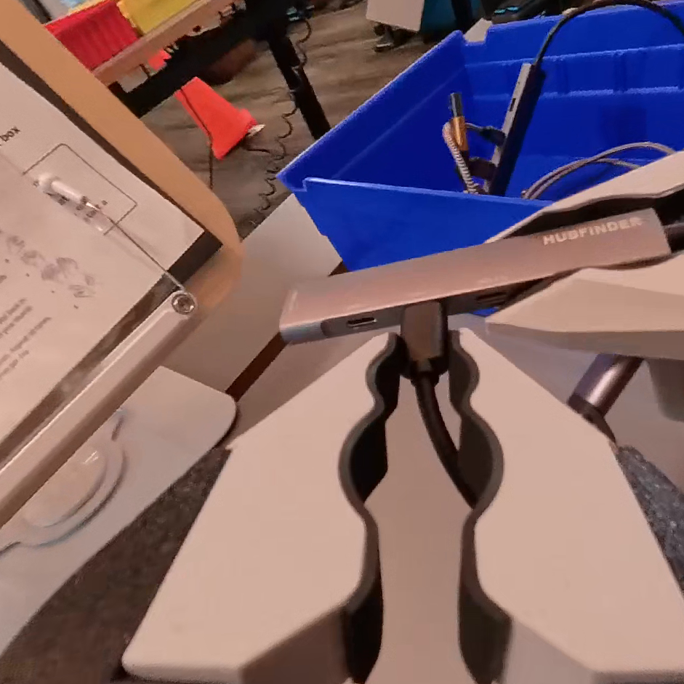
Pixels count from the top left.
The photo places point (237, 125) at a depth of 133.3 inches.
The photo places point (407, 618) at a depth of 10.0 inches.
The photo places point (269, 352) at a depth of 18.2 inches.
